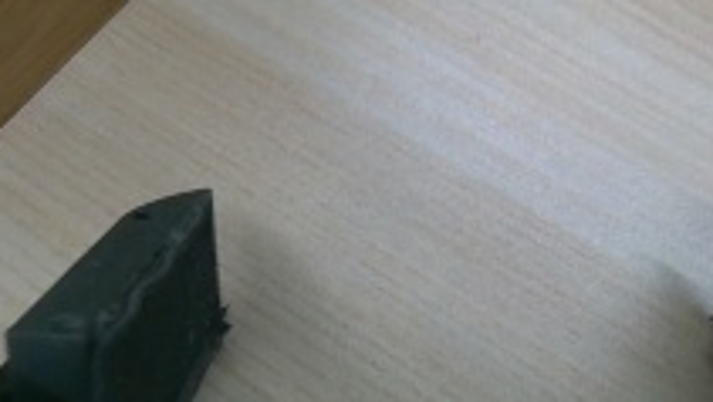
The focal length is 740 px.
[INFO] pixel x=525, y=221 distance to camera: 11.1cm.
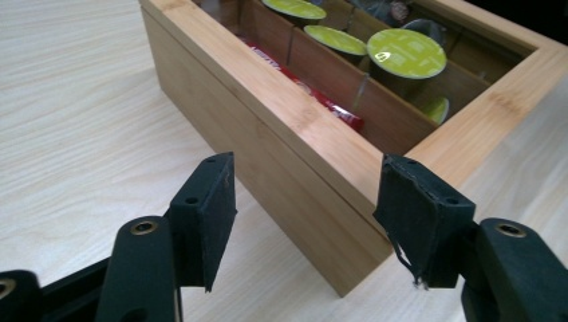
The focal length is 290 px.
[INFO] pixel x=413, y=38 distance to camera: 20.7cm.
